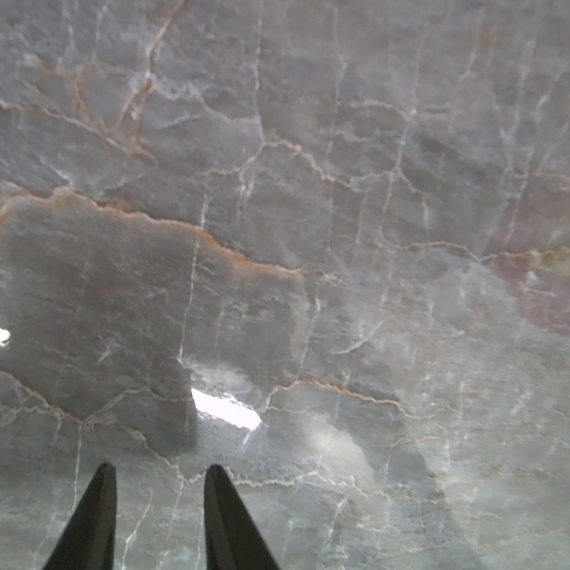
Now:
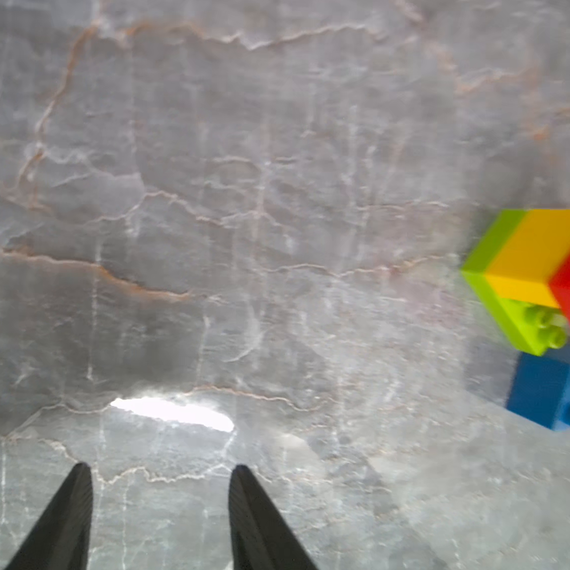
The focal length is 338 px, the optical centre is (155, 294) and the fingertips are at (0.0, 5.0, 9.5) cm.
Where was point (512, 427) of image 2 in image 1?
out of view
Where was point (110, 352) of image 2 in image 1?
[205, 333]
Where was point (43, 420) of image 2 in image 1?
[125, 405]
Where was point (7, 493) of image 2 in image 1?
[80, 483]
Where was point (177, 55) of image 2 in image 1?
out of view
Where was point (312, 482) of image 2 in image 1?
[413, 500]
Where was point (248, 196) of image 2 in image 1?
[385, 153]
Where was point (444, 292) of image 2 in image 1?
out of view
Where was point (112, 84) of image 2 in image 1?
[239, 0]
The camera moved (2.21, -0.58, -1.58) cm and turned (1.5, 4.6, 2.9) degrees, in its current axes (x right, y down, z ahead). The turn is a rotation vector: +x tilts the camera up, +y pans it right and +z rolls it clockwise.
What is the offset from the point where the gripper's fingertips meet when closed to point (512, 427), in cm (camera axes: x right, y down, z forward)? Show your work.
Same point in image 1: out of view, so can't triangulate
Estimated depth ≈ 18.1 cm
Right of the camera ≈ 19.3 cm
Down from the camera ≈ 6.7 cm
Offset = (right, down, depth) − fingertips = (19.3, 6.7, 18.1) − (0.0, 5.0, 9.5) = (19.3, 1.7, 8.6) cm
If I closed now, would that point be between the fingertips? no
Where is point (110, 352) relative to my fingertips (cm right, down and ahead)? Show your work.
Same point in image 1: (205, 333)
Lens distortion: small
With the camera's turn undone = (205, 333) rotated by (-1.5, -4.6, -2.9) degrees = (180, 340)
Parallax in x = 180 − 110 = 70 px
Pixels from centre = 180 − 155 = 25 px
Depth = (focal length × move right − pixels from centre × move ahead) ÷ parallax = (338 × 2.21 − 25 × (-1.58)) ÷ 70 = (746.98 − (-39.5)) ÷ 70 = 786.48 ÷ 70 = 11.2 cm
Right of the camera = (x − centre x) × depth ÷ focal length = (110 − 155) × 11.2 ÷ 338 = -1.5 cm
Down from the camera = (y − centre y) × depth ÷ focal length = (352 − 294) × 11.2 ÷ 338 = 1.9 cm
Offset = (right, down, depth) − fingertips = (-1.5, 1.9, 11.2) − (0.0, 5.0, 9.5) = (-1.5, -3.1, 1.7) cm
If I closed now, would that point be between the fingertips? no
